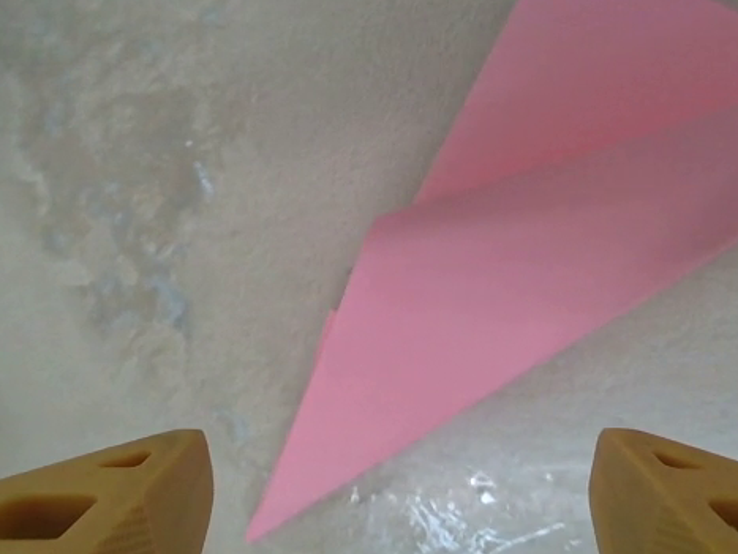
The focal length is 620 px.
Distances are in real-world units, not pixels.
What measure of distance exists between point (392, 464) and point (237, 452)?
0.054 metres

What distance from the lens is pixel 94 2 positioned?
0.621 feet

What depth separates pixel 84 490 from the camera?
7.6 cm

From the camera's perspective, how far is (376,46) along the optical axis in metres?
0.155

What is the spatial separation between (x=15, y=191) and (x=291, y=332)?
0.388 feet

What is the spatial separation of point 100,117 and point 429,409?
0.449 ft

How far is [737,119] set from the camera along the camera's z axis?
12.5 centimetres

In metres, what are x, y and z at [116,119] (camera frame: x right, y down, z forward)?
(-0.079, -0.050, 0.196)

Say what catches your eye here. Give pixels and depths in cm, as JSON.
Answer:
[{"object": "paper plane", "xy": [558, 254], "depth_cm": 14.7}]

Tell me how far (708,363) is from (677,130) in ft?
0.175

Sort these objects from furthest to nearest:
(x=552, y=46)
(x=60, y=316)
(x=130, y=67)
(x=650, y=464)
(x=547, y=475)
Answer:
(x=60, y=316) > (x=130, y=67) > (x=547, y=475) > (x=552, y=46) > (x=650, y=464)

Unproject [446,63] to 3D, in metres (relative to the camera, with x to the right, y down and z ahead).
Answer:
(0.019, -0.052, 0.148)

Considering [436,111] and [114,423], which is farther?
[114,423]

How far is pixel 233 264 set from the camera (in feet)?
0.621

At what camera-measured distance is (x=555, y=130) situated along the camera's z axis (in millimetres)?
141

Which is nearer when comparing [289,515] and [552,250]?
[552,250]

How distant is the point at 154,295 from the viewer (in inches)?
8.10

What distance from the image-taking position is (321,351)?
182 millimetres
